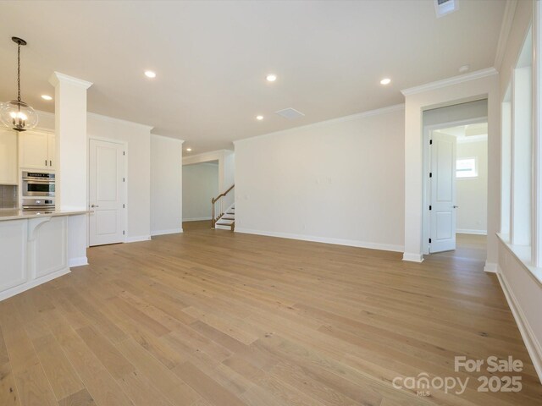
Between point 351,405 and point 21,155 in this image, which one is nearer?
point 351,405

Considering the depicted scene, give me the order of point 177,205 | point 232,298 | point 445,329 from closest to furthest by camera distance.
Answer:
1. point 445,329
2. point 232,298
3. point 177,205

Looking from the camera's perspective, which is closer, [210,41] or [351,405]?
[351,405]

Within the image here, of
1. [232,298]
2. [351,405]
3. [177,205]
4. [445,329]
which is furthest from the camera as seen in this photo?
[177,205]

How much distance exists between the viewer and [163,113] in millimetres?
5391

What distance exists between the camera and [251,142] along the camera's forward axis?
7699 mm

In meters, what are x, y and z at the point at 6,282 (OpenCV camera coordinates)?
(-2.96, 0.89, 2.60)

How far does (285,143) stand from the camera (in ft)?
22.6

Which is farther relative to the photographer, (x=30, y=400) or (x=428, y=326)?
(x=428, y=326)

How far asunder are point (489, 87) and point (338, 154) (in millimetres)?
2878

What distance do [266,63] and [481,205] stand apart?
27.8ft

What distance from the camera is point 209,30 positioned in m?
2.72

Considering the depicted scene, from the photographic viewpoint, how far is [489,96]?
11.8 ft

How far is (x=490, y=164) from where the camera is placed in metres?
3.63

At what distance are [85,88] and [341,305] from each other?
517 cm

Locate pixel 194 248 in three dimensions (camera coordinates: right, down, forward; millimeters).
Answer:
(-1770, 1046, 5367)

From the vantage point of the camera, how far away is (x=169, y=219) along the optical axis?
7.51 metres

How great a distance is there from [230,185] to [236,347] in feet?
26.9

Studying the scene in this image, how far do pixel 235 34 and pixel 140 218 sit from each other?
526cm

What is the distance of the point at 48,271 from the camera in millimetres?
3195

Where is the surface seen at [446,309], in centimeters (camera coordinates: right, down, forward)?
(182, 110, 240)

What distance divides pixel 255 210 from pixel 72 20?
580cm

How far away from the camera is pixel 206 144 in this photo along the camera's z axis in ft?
27.7
